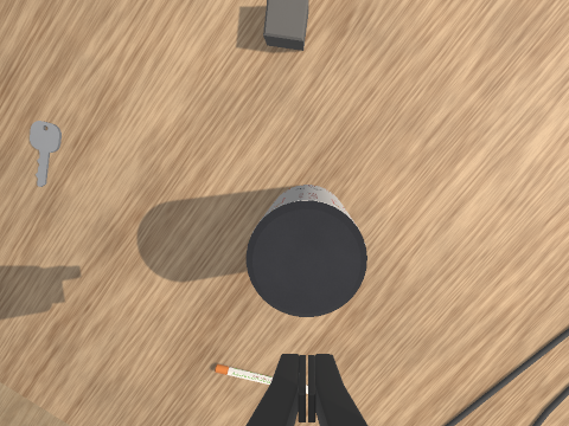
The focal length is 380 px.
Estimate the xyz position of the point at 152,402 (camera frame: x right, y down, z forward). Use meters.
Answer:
(-0.124, 0.181, 0.358)

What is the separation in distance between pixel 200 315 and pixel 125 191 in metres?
0.125

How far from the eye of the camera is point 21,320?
13.91 inches

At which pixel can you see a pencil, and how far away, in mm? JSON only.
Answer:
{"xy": [245, 374], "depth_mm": 340}

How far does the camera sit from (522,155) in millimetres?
305

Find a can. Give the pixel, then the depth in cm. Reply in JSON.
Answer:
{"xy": [306, 253], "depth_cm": 20.3}

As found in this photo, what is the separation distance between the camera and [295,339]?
34.0 cm

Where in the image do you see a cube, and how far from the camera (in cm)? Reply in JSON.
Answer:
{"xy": [286, 20], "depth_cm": 27.6}

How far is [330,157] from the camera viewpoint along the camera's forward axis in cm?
31.5

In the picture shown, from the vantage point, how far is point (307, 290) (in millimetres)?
206

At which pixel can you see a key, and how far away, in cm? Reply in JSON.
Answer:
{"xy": [44, 146], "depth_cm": 32.6}

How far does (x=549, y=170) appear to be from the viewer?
0.305 metres

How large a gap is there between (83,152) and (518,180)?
357 mm

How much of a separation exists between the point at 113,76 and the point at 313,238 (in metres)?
0.224

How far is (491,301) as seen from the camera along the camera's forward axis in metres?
0.323

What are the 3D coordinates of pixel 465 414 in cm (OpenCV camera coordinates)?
(16.7, 18.7, 33.5)

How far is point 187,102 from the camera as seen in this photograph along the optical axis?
316 millimetres

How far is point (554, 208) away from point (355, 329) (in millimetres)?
195
